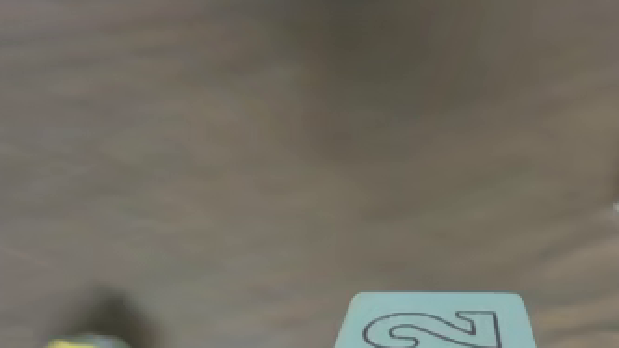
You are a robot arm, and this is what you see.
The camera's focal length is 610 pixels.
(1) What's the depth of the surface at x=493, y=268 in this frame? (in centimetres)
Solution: 25.7 centimeters.
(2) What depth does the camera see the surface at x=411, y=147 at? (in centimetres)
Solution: 26.6 centimeters.
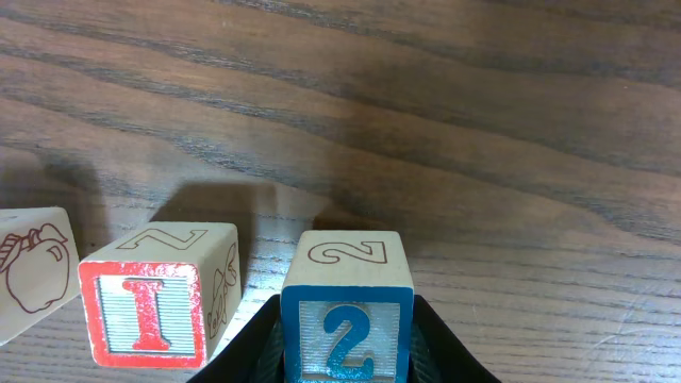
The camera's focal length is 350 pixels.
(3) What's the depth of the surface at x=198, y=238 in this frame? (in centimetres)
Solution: 9.8 centimeters.
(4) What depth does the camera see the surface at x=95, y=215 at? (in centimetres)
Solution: 11.1 centimeters.
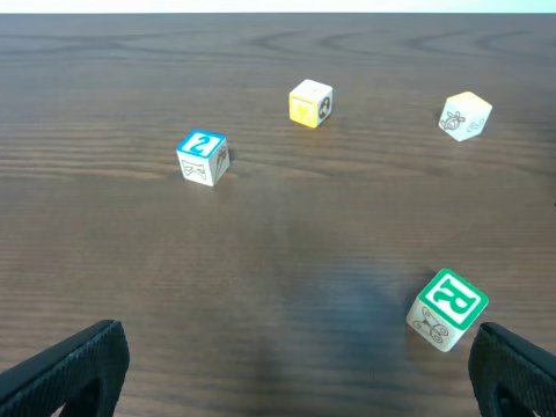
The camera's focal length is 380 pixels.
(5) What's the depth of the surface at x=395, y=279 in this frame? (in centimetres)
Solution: 24.6 centimeters.
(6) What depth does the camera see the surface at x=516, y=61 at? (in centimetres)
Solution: 43.9 centimeters.
